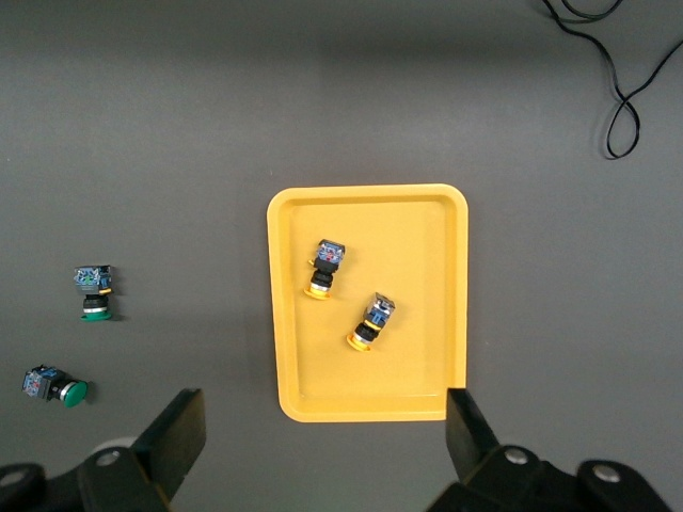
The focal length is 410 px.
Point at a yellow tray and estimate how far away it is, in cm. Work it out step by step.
Position in the image: (401, 234)
Edge pixels: (367, 187), (367, 420)
Size in pixels = 420 − 187 = 233 px
True size ≈ 33.3 cm
Distance = focal length × true size / size in pixels = 410 × 33.3 / 233 = 58.6 cm
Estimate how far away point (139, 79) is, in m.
0.558
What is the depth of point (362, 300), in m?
0.590
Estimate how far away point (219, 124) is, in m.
0.563
